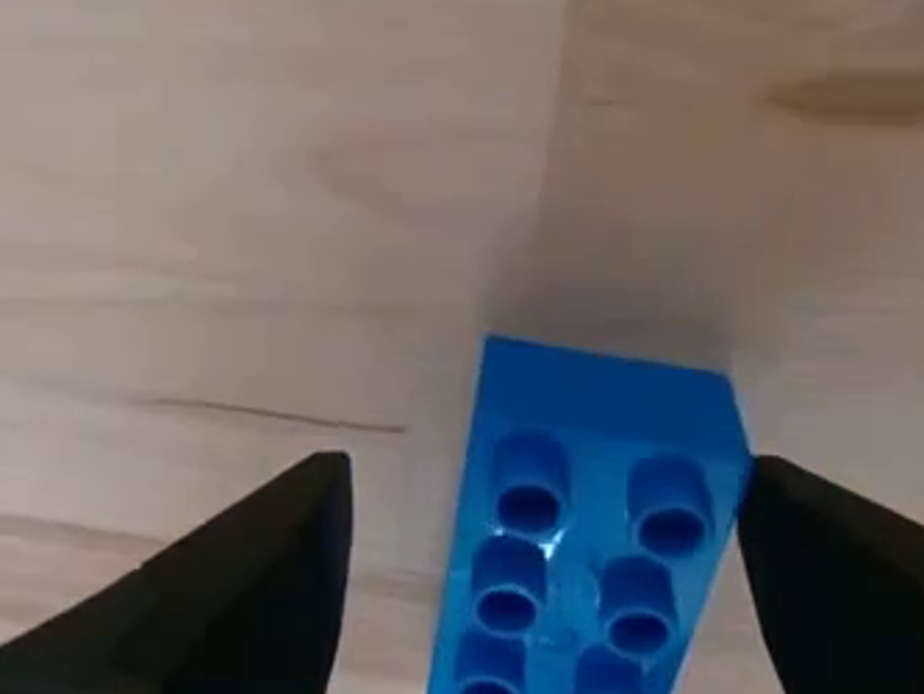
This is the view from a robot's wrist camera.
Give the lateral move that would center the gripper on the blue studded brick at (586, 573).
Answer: 0.3 centimeters right
